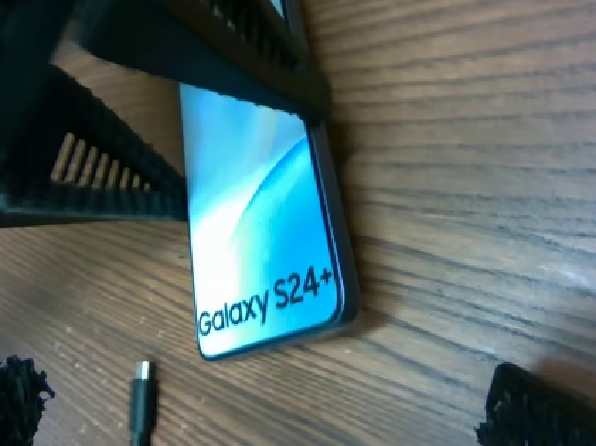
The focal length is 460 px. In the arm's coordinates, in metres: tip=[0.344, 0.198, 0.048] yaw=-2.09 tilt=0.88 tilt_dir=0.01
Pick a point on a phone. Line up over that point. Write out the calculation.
Phone: at (276, 289)
Spot straight below the gripper: (366, 376)
Offset right in the picture ≈ -0.018 m
Offset up in the picture ≈ 0.025 m
Picture right, in the arm's axes = (cos(yaw), sin(yaw)) = (cos(-2.09), sin(-2.09)) = (-0.496, -0.868)
Picture up, in the arm's axes = (-sin(yaw), cos(yaw)) = (0.868, -0.496)
Move = offset right × picture right + offset up × picture up = -0.018 × (-0.496, -0.868) + 0.025 × (0.868, -0.496) = (0.031, 0.003) m
Target = tip + move = (0.344, 0.198) + (0.031, 0.003) = (0.375, 0.201) m
Length of the move = √(0.031² + 0.003²) = 0.031 m
Lined up before the move (within 0.02 m)? 0.031 ≥ 0.02, so no
